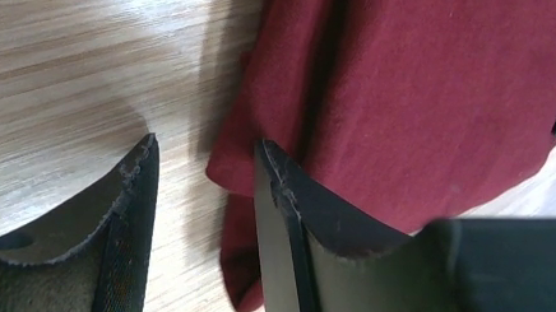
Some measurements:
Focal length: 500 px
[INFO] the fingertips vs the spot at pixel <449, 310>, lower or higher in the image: Higher.
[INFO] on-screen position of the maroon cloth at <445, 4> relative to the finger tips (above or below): Above.
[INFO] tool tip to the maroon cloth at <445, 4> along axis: 5.2cm.
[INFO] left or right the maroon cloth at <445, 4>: Right.
